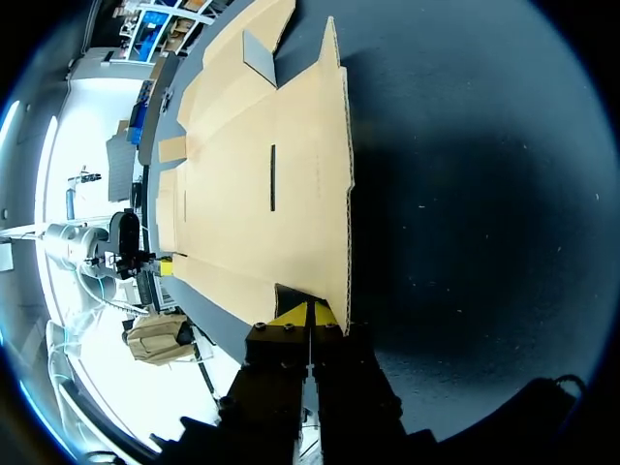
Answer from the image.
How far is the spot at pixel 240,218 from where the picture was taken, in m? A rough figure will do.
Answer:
0.15
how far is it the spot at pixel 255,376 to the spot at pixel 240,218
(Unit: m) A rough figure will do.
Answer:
0.11
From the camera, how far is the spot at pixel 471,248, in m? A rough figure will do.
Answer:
0.06
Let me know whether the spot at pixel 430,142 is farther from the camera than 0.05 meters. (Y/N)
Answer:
Y
